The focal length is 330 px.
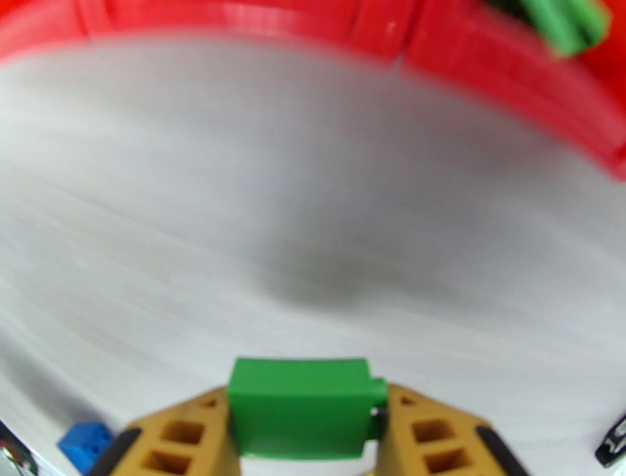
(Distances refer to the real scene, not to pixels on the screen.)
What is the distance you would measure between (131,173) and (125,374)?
11.0cm

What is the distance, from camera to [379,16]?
7.3 cm

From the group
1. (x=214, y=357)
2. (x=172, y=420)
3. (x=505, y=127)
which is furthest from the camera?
(x=214, y=357)

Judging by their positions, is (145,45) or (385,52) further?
(145,45)

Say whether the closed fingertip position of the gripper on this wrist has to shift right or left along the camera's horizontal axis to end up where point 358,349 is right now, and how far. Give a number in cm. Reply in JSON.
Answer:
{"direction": "right", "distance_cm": 1.9}

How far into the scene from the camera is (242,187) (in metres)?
0.127

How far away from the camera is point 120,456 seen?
1.87 inches

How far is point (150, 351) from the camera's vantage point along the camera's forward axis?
144mm

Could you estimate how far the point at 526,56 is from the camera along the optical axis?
0.226ft

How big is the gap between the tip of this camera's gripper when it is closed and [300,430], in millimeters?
16

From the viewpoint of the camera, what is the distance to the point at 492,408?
14.1cm

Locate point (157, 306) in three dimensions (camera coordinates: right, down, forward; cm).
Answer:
(-7.2, 3.1, 13.9)

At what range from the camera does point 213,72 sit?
11.9 cm

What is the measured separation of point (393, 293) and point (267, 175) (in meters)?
0.070

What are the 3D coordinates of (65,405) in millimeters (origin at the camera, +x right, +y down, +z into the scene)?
(-184, 124, 162)

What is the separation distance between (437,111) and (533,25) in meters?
0.062

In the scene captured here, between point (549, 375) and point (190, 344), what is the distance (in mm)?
198

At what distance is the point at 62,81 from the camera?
12.1 centimetres

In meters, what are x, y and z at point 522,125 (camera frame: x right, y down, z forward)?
(0.094, -0.051, 0.115)

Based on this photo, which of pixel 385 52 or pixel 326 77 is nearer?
pixel 385 52

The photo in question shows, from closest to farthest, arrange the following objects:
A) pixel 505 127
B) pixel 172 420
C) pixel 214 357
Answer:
pixel 172 420
pixel 505 127
pixel 214 357

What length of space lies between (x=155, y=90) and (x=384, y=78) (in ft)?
0.323

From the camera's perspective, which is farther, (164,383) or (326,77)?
(164,383)

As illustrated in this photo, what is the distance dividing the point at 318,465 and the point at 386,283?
0.116 m

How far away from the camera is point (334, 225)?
0.128 metres

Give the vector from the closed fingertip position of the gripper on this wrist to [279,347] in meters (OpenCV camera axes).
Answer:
(-0.016, -0.001, 0.049)

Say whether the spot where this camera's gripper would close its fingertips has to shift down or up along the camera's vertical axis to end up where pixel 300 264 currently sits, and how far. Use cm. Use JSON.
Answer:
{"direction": "up", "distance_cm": 3.9}
